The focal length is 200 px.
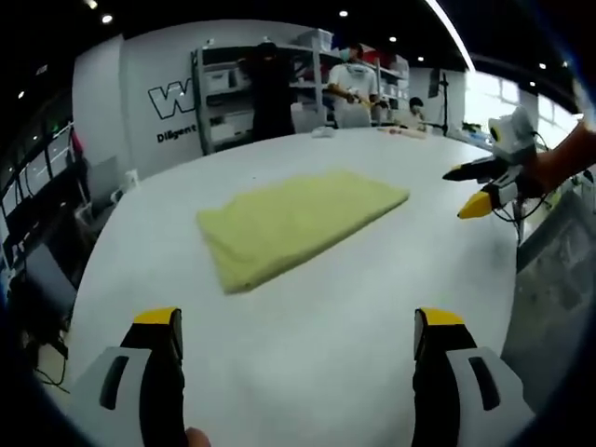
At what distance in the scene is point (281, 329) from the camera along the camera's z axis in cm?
15.8

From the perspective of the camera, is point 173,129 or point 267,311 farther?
point 173,129

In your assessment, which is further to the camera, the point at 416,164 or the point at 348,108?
the point at 348,108

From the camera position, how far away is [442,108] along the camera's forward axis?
1493 millimetres

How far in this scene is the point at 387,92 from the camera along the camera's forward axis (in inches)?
119.29

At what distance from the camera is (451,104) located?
2.820 meters

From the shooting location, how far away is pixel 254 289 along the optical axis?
0.200 m

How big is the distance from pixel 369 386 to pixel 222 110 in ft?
9.379

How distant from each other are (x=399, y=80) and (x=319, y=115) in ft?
10.006

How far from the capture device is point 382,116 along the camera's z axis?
10.584 feet

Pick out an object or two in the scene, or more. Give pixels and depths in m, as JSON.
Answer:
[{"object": "table", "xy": [307, 327], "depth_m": 0.158}, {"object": "shelves", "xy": [223, 102], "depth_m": 2.145}, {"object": "garment", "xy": [296, 223], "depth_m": 0.289}]

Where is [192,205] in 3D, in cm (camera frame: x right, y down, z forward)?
(-24.5, -4.0, 39.5)

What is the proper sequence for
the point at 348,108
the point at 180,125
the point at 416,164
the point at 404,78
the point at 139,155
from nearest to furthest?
the point at 416,164 → the point at 348,108 → the point at 139,155 → the point at 180,125 → the point at 404,78

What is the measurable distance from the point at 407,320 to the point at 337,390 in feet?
0.295

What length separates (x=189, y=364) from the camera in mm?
121

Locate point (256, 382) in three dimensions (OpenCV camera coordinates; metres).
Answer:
(-0.035, 0.125, 0.115)

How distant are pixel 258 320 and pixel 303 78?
9.723ft

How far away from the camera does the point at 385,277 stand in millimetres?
198
